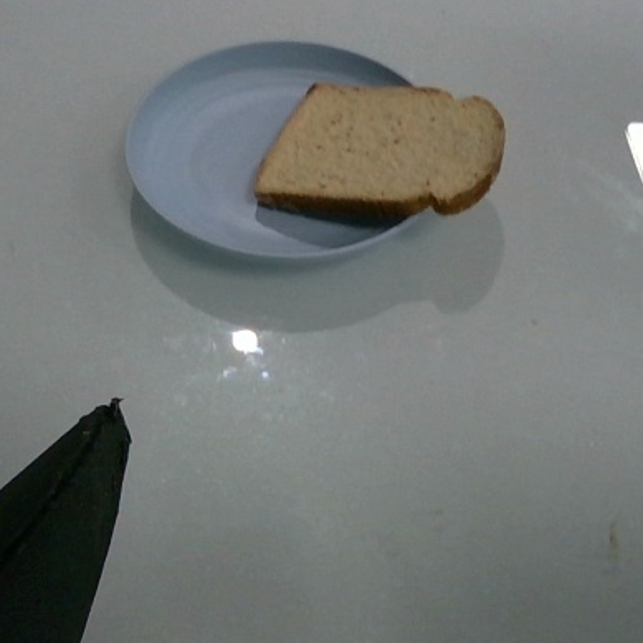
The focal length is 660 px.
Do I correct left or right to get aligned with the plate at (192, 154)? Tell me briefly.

left

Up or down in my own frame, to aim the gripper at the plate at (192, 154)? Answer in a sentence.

The gripper should go down.

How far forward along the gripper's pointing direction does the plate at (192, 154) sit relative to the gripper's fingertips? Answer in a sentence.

I'd say 0.319 m.

